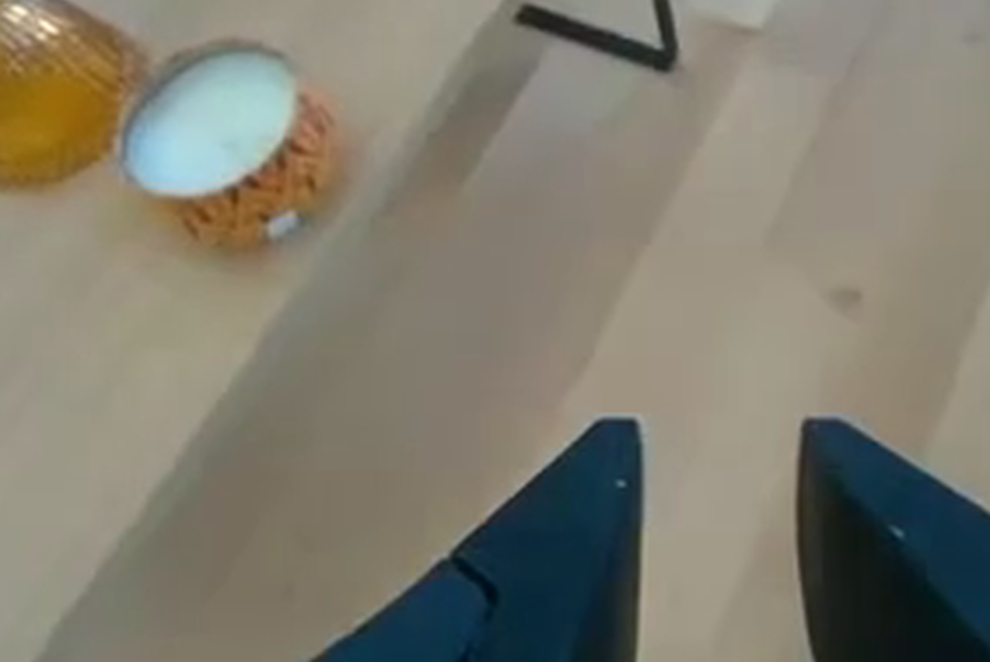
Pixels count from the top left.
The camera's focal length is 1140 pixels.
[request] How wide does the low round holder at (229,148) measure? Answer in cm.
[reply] 6.6
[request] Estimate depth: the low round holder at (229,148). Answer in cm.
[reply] 33.0
